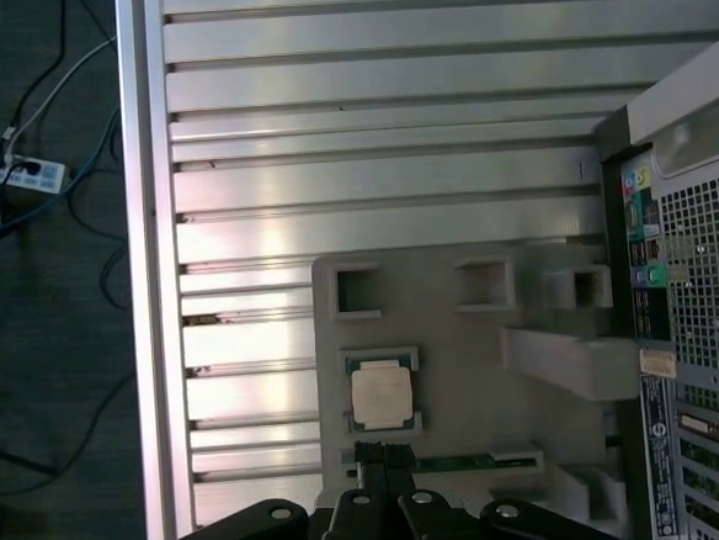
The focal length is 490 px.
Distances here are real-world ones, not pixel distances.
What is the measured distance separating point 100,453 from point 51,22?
3.534 ft

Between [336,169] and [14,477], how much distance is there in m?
1.268

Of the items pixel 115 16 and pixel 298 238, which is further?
pixel 115 16

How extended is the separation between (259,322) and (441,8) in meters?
0.288

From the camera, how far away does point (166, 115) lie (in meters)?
0.378

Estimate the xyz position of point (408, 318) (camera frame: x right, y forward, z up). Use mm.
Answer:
(37, 370, -37)

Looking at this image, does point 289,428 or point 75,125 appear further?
point 75,125

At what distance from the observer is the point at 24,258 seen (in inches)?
46.25

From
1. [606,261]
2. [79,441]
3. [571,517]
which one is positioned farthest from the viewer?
[79,441]

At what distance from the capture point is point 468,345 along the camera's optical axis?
0.371 metres

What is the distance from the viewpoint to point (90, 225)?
3.888ft

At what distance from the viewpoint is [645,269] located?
34.8 cm

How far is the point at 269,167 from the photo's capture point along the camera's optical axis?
0.379 m

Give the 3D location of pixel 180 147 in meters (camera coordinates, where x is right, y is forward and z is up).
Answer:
(-0.139, 0.378, 0.095)

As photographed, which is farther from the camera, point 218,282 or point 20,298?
point 20,298

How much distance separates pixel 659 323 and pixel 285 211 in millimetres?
282

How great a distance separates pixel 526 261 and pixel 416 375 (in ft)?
0.398

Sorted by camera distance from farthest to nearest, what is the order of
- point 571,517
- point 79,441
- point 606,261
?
point 79,441
point 606,261
point 571,517

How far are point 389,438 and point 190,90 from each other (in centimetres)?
30.6

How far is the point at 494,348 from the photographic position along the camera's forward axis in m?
0.371

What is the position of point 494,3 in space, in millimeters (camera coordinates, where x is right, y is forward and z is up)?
(109, 394, 215)

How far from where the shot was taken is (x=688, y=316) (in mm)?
308

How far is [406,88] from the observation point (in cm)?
38.7
